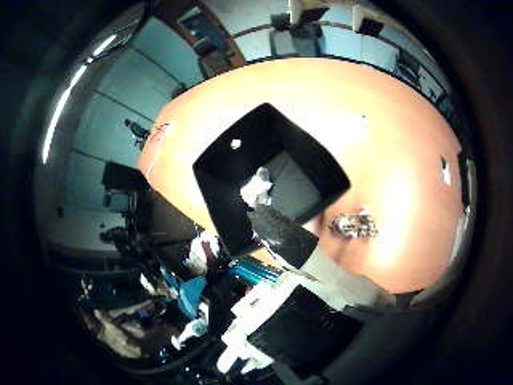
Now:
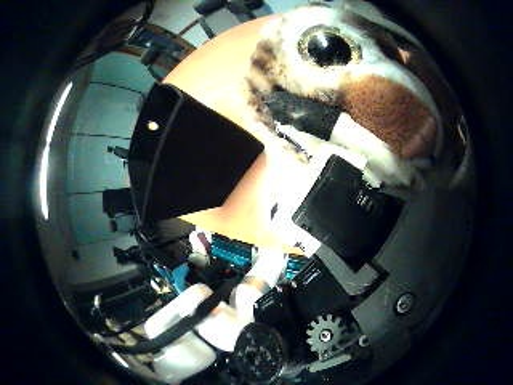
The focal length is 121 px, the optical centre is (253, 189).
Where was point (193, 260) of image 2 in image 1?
[188, 266]
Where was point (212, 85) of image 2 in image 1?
hidden
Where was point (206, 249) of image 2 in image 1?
[207, 259]
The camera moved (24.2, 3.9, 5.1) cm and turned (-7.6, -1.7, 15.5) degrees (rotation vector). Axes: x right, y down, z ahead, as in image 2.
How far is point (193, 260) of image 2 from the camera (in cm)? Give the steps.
Match in image 1: (188, 266)
Lens distortion: too large to triangulate
Depth by eye ≈ 116.9 cm
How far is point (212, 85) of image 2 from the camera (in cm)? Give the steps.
Match in image 1: hidden, so can't triangulate
Depth by eye ≈ 45.3 cm
